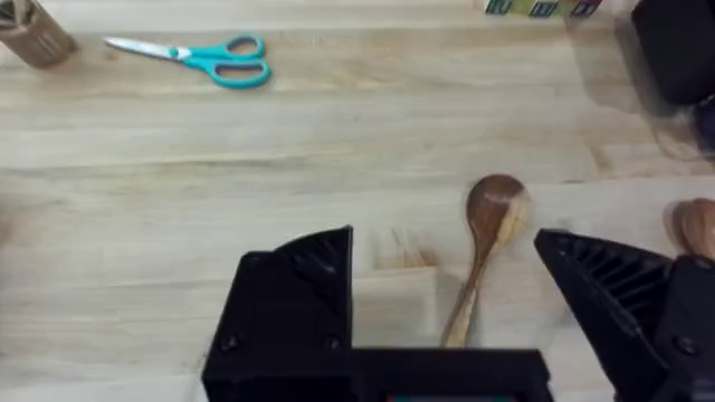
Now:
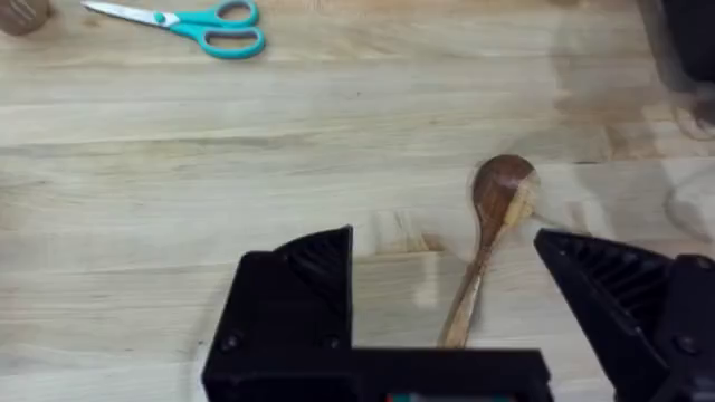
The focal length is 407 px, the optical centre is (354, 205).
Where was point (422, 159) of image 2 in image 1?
[418, 179]
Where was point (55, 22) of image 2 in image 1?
[76, 57]
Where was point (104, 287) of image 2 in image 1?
[113, 301]
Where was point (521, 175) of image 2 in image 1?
[512, 193]
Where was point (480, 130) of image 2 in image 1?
[473, 151]
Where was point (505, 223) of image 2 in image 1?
[498, 239]
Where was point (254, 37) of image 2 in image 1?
[260, 68]
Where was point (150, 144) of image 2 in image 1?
[161, 166]
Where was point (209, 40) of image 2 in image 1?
[218, 72]
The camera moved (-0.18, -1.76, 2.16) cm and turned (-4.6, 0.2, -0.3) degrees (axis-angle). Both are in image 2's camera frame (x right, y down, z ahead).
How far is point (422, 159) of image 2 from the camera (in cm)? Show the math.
In image 1: (418, 179)
Lens distortion: small
Without the rotation = (418, 179) rotated by (4.6, -0.2, 0.3) degrees = (417, 146)
Parallax in y = 146 - 159 = -13 px
Pixels from centre = 146 - 205 = -59 px
Depth = (focal length * move down - pixels from centre * move ahead) / parallax = (407 * (-1.76) - (-59) * 2.16) / (-13) = (-716.32 - (-127.44)) / (-13) = -588.88 / (-13) = 45.3 cm
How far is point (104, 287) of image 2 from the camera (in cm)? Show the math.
In image 1: (113, 301)
Lens distortion: small
Without the rotation = (113, 301) rotated by (4.6, -0.2, 0.3) degrees = (114, 266)
Parallax in y = 266 - 287 = -21 px
Pixels from centre = 266 - 205 = 61 px
Depth = (focal length * move down - pixels from centre * move ahead) / parallax = (407 * (-1.76) - 61 * 2.16) / (-21) = (-716.32 - 131.76) / (-21) = -848.08 / (-21) = 40.4 cm
